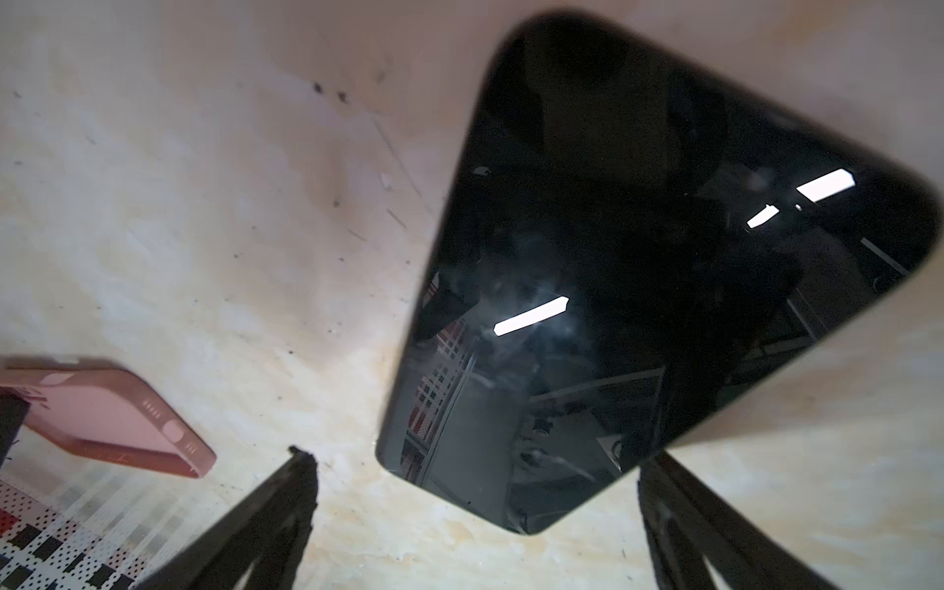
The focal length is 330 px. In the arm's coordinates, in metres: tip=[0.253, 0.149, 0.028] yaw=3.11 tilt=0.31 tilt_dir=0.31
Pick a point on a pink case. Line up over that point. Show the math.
Pink case: pixel (100, 412)
Where the gripper would land: (489, 423)
Error right in the image ≈ -0.253 m
Error up in the image ≈ -0.082 m (measured in the arm's xy plane; from this camera angle, the point appears above the landing spot)
Image right, in the arm's axes = (cos(yaw), sin(yaw)) = (cos(3.11), sin(3.11)) = (-1.000, 0.032)
Image up, in the arm's axes = (-sin(yaw), cos(yaw)) = (-0.032, -1.000)
Move = error right * image right + error up * image up = -0.253 * (-1.000, 0.032) + (-0.082) * (-0.032, -1.000) = (0.256, 0.074) m
Target = tip + move = (0.253, 0.149) + (0.256, 0.074) = (0.509, 0.223) m
Length of the move = sqrt(0.256^2 + 0.074^2) = 0.266 m
Lined up before the move (within 0.02 m)? 0.266 >= 0.02, so no
